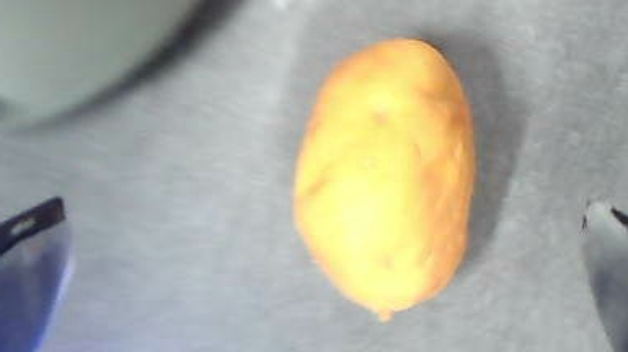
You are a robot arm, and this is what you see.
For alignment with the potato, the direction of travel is right.
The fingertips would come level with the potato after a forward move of 0.093 m.
